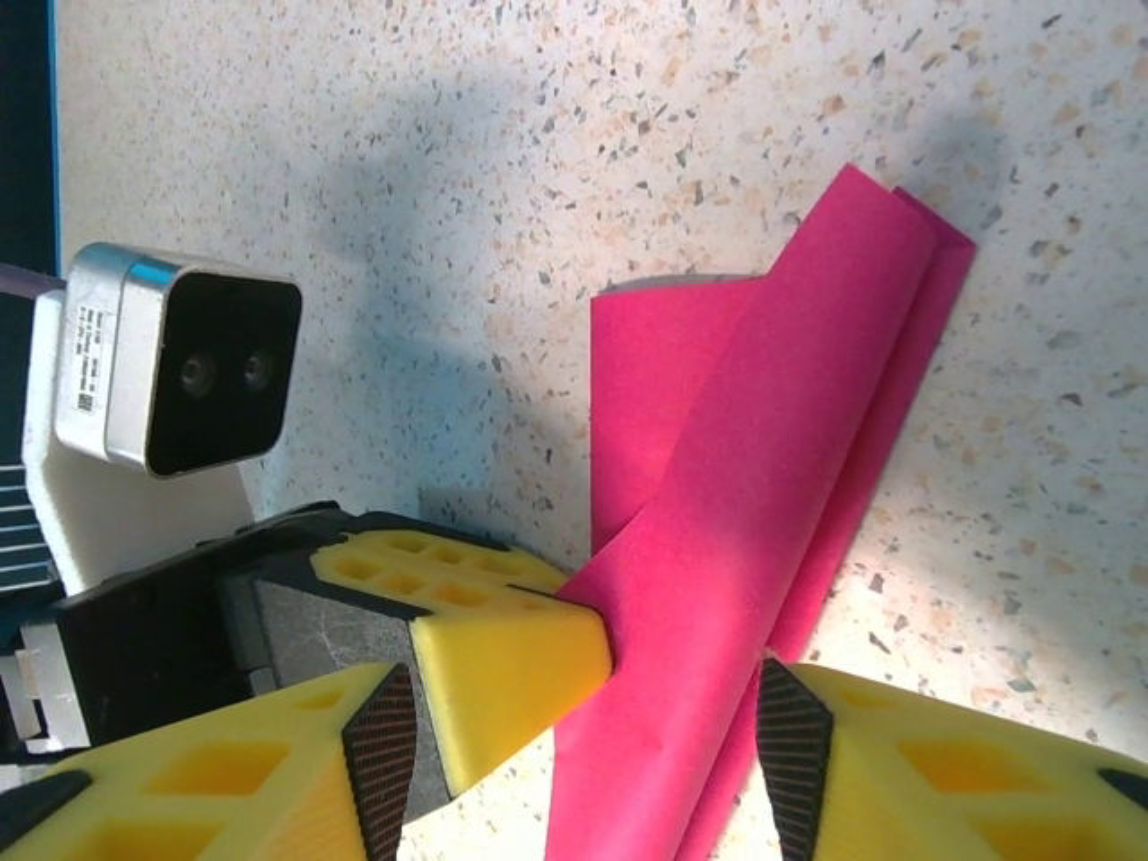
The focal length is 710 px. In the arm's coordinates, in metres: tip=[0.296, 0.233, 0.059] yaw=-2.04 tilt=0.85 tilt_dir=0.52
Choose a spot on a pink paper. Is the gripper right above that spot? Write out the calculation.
Pink paper: at (747, 411)
Where the gripper would land: (738, 632)
Offset right in the picture ≈ 0.002 m
Offset up in the picture ≈ 0.038 m
Picture right, in the arm's axes = (cos(yaw), sin(yaw)) = (cos(-2.04), sin(-2.04)) = (-0.452, -0.892)
Picture up, in the arm's axes = (-sin(yaw), cos(yaw)) = (0.892, -0.452)
Move = offset right × picture right + offset up × picture up = 0.002 × (-0.452, -0.892) + 0.038 × (0.892, -0.452) = (0.033, -0.019) m
Goal = tip + move = (0.296, 0.233) + (0.033, -0.019) = (0.329, 0.214) m
Length of the move = √(0.033² + (-0.019)²) = 0.038 m
Lined up (within 0.02 m)? 0.038 ≥ 0.02, so no
